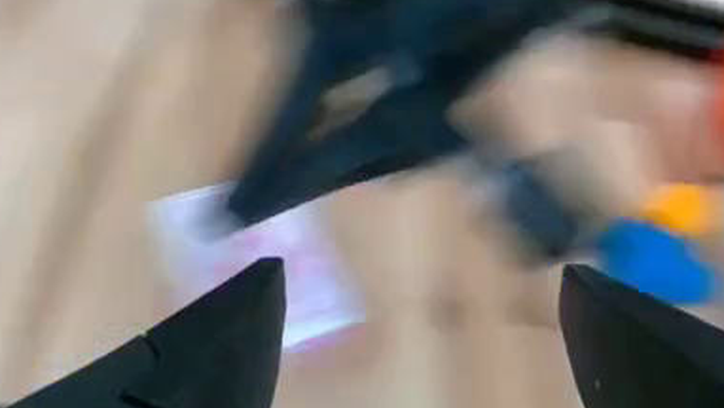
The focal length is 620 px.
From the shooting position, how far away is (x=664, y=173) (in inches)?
17.46

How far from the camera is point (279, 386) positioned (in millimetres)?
281

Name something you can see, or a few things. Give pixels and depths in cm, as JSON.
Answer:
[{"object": "card box", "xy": [306, 278], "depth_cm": 29.5}]

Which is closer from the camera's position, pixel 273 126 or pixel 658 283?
pixel 273 126

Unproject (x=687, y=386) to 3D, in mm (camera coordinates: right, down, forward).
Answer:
(37, 21, 71)

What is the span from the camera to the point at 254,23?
0.423m

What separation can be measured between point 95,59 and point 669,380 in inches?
14.47

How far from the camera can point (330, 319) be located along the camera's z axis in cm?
28.7

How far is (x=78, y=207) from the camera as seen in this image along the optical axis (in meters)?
0.306

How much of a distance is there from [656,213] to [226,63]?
28.2 centimetres

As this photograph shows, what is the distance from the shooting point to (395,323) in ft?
1.034

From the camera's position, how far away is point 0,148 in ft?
1.028

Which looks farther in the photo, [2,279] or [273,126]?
[2,279]

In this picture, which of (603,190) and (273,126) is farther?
(603,190)

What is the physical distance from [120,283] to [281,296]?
0.703ft

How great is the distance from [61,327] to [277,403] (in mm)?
100

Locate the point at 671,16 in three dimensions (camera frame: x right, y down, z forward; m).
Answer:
(0.284, -0.172, 0.555)

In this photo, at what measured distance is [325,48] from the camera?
20.3 centimetres
